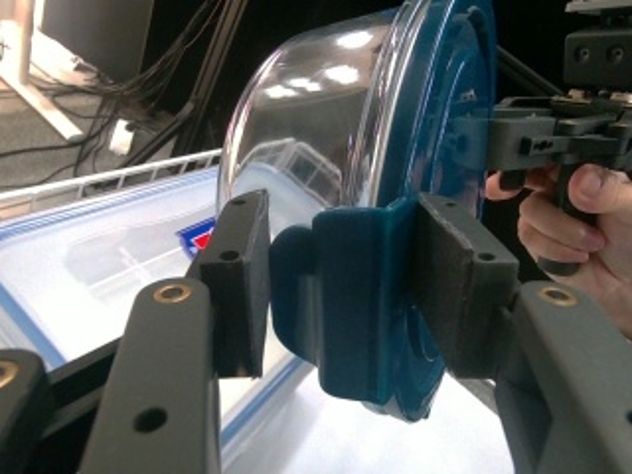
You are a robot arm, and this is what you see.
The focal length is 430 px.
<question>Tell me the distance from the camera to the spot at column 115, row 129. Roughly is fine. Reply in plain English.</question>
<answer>The z-distance from the camera to the spot at column 115, row 129 is 1805 mm.</answer>
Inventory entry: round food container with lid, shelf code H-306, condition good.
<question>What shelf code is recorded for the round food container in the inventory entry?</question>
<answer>H-306</answer>
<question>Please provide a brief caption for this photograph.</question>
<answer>Gripper holding a teal-lidded container</answer>
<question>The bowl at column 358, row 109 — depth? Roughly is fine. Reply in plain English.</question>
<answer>From the viewpoint of this photo, the bowl at column 358, row 109 is 117 mm away.</answer>
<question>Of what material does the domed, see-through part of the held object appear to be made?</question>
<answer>Clear plastic</answer>
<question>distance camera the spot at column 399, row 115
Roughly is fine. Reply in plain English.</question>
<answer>Along the camera's viewing axis, the spot at column 399, row 115 is 105 mm out.</answer>
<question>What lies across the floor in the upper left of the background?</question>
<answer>Tangled dark cables</answer>
